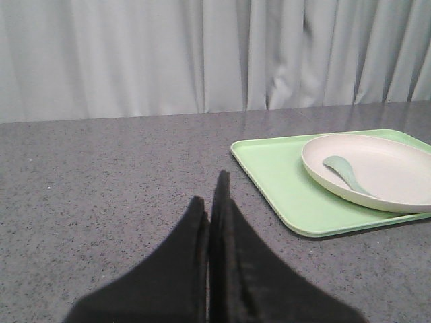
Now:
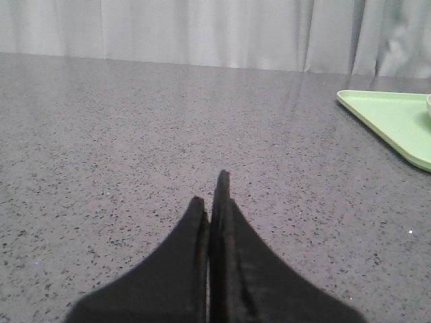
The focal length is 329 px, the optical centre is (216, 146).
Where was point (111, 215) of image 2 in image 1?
out of view
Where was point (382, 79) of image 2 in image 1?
[272, 113]
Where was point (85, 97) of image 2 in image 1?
out of view
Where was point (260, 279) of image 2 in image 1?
on the gripper
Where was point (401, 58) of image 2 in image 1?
[286, 93]
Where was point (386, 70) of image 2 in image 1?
[275, 104]
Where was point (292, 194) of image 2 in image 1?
hidden
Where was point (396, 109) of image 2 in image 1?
[281, 156]
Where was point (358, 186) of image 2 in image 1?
hidden
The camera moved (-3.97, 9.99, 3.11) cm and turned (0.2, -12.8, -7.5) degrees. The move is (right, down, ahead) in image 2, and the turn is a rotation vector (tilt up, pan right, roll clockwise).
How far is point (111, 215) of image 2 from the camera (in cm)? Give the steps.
In image 1: out of view, so can't triangulate
Depth ≈ 24.1 cm
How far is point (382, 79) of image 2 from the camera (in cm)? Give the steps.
In image 1: (272, 113)
Lens distortion: small
With the camera's turn undone = (272, 113) rotated by (-0.2, 12.8, 7.5) degrees = (356, 125)
Parallax in y = 125 − 79 = 46 px
Pixels from centre = 125 − 146 = -21 px
Depth = (focal length × move down − pixels from centre × move ahead) ÷ parallax = (329 × 9.99 − (-21) × 3.11) ÷ 46 = (3286.71 − (-65.31)) ÷ 46 = 3352.02 ÷ 46 = 72.9 cm
